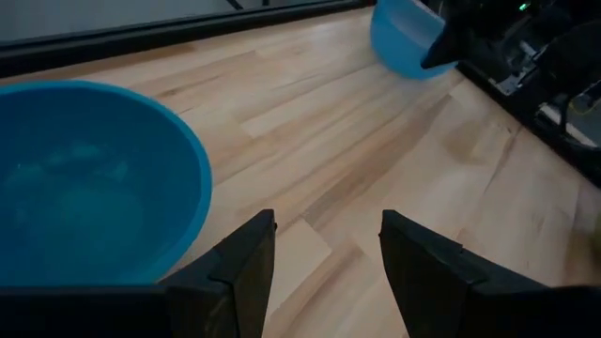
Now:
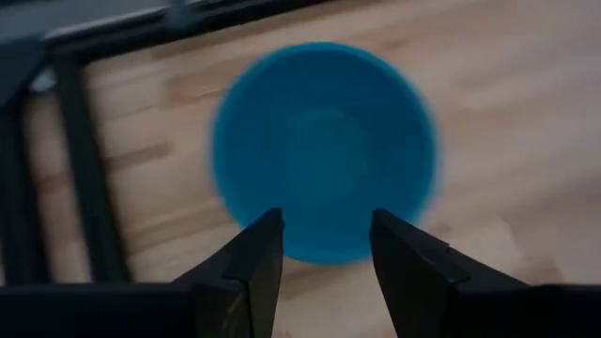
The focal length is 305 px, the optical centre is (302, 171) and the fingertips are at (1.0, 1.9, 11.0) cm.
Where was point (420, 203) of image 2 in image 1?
[194, 217]
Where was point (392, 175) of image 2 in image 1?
[172, 203]
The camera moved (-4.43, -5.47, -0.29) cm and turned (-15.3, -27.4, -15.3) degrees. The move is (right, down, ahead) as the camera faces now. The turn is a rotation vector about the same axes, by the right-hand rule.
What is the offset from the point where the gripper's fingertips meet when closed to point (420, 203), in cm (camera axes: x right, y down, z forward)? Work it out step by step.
In image 1: (194, 217)
Lens distortion: small
With the camera's turn undone = (194, 217) rotated by (15.3, 27.4, 15.3) degrees = (346, 125)
Parallax in y = 125 − 203 = -78 px
Pixels from centre = 125 − 171 = -46 px
Depth = (focal length × move down − pixels from centre × move ahead) ÷ parallax = (305 × (-5.47) − (-46) × (-0.29)) ÷ (-78) = (-1668.35 − 13.34) ÷ (-78) = -1681.69 ÷ (-78) = 21.6 cm
Right of the camera = (x − centre x) × depth ÷ focal length = (420 − 302) × 21.6 ÷ 305 = 8.4 cm
Down from the camera = (y − centre y) × depth ÷ focal length = (203 − 171) × 21.6 ÷ 305 = 2.3 cm
From the fingertips = (right, down, depth) − fingertips = (8.4, 2.3, 21.6) − (1.0, 1.9, 11.0) = (7.4, 0.4, 10.6) cm
Is that point where the fingertips would close? no
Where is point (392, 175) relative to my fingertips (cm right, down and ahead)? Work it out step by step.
In image 1: (172, 203)
Lens distortion: small
With the camera's turn undone = (172, 203) rotated by (15.3, 27.4, 15.3) degrees = (331, 107)
Parallax in y = 107 − 175 = -68 px
Pixels from centre = 107 − 171 = -64 px
Depth = (focal length × move down − pixels from centre × move ahead) ÷ parallax = (305 × (-5.47) − (-64) × (-0.29)) ÷ (-68) = (-1668.35 − 18.56) ÷ (-68) = -1686.91 ÷ (-68) = 24.8 cm
Right of the camera = (x − centre x) × depth ÷ focal length = (392 − 302) × 24.8 ÷ 305 = 7.3 cm
Down from the camera = (y − centre y) × depth ÷ focal length = (175 − 171) × 24.8 ÷ 305 = 0.3 cm
From the fingertips = (right, down, depth) − fingertips = (7.3, 0.3, 24.8) − (1.0, 1.9, 11.0) = (6.3, -1.6, 13.8) cm
Is that point where the fingertips would close? no
